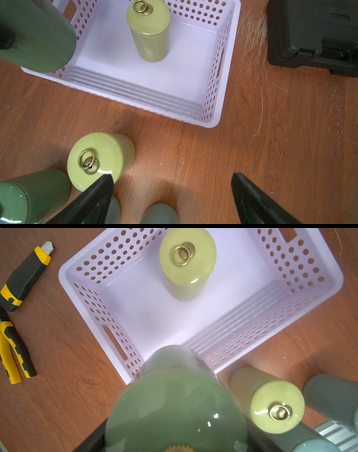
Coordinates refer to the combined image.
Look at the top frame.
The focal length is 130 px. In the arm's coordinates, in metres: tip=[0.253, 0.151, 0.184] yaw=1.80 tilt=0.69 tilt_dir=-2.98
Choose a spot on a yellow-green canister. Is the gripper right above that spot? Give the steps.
Yellow-green canister: pixel (101, 155)
Where the gripper would land: (169, 155)
Error right in the picture ≈ -0.095 m
Error up in the picture ≈ 0.009 m
Picture right, in the arm's axes = (cos(yaw), sin(yaw)) = (cos(1.80), sin(1.80)) = (-0.227, 0.974)
Picture up, in the arm's axes = (-sin(yaw), cos(yaw)) = (-0.974, -0.227)
Move = error right × picture right + error up × picture up = -0.095 × (-0.227, 0.974) + 0.009 × (-0.974, -0.227) = (0.013, -0.095) m
Goal = tip + move = (0.253, 0.151) + (0.013, -0.095) = (0.266, 0.056) m
Distance to move = √(0.013² + (-0.095)²) = 0.096 m
Lined up (within 0.02 m)? 0.096 ≥ 0.02, so no
